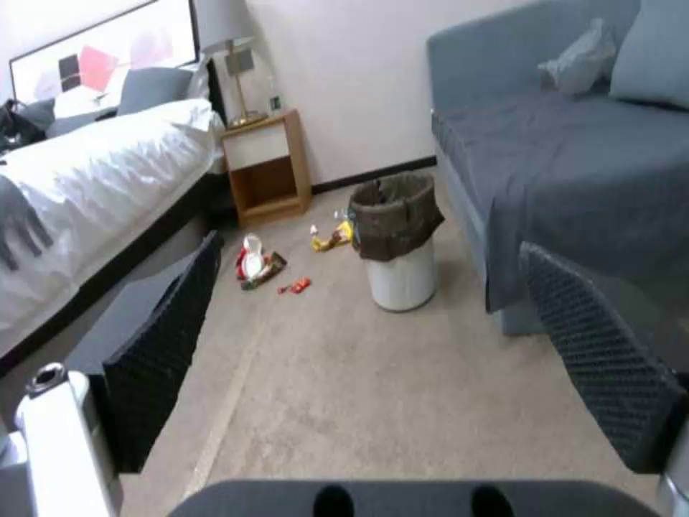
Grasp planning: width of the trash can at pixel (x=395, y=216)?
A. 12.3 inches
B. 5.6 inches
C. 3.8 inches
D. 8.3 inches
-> D. 8.3 inches
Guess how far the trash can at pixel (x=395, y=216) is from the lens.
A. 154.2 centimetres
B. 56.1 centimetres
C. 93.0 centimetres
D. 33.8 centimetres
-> C. 93.0 centimetres
